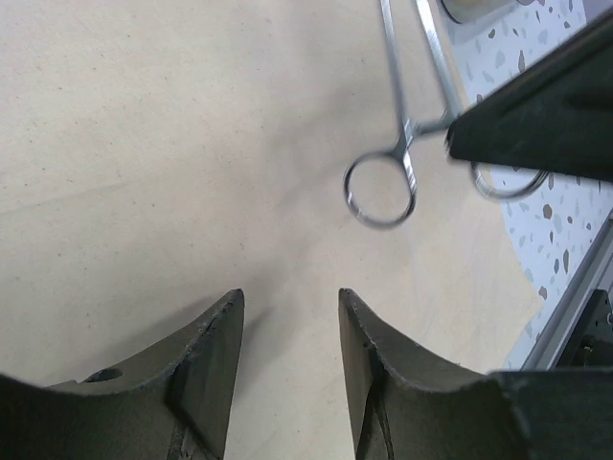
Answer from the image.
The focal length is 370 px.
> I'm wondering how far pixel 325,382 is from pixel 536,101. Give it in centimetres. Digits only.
15.4
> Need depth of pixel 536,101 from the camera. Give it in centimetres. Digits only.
11.3
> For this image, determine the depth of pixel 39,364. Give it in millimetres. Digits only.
120
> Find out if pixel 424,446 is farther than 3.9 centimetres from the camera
Yep.
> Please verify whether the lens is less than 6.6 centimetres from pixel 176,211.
Nope.
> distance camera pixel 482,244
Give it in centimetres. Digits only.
28.7
